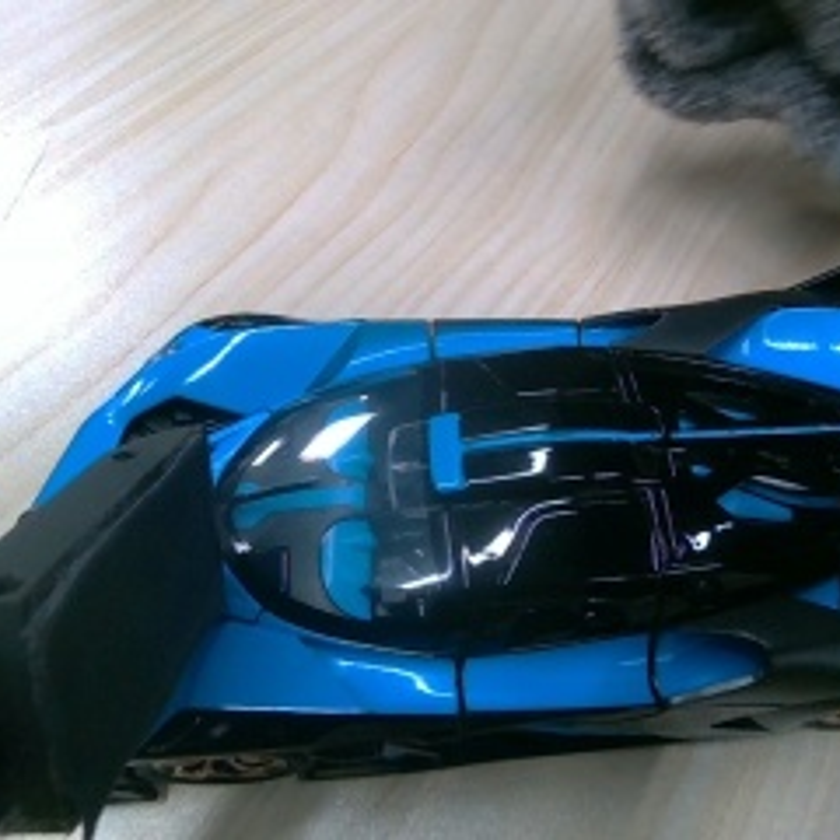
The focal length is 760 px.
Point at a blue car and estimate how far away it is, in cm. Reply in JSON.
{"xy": [526, 512], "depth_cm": 9.7}
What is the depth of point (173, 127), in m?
0.190
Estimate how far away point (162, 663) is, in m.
0.077
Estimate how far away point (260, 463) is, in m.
0.111
